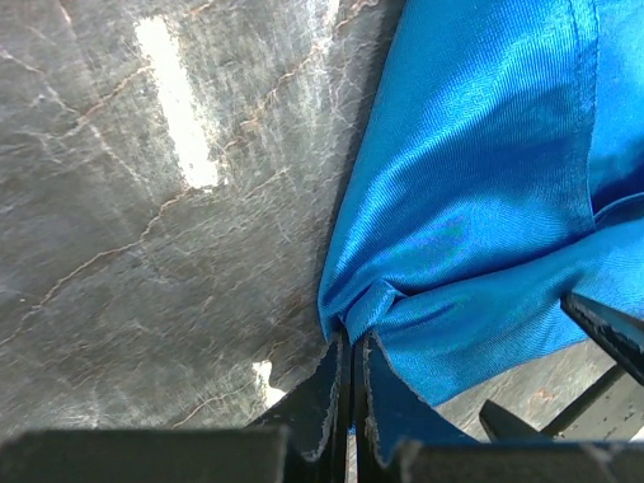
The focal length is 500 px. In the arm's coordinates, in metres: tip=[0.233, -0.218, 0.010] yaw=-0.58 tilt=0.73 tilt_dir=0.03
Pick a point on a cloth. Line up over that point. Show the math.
Cloth: at (559, 146)
Spot straight below the gripper: (342, 332)
Error right in the picture ≈ 0.086 m
Error up in the picture ≈ 0.047 m
Picture right, in the arm's axes = (cos(yaw), sin(yaw)) = (cos(-0.58), sin(-0.58)) = (0.836, -0.548)
Picture up, in the arm's axes = (-sin(yaw), cos(yaw)) = (0.548, 0.836)
Move = error right * picture right + error up * picture up = 0.086 * (0.836, -0.548) + 0.047 * (0.548, 0.836) = (0.098, -0.008) m
Goal = tip + move = (0.233, -0.218) + (0.098, -0.008) = (0.331, -0.226) m
Distance to move = sqrt(0.098^2 + (-0.008)^2) = 0.098 m
Lined up before moving (within 0.02 m)? 0.098 >= 0.02, so no
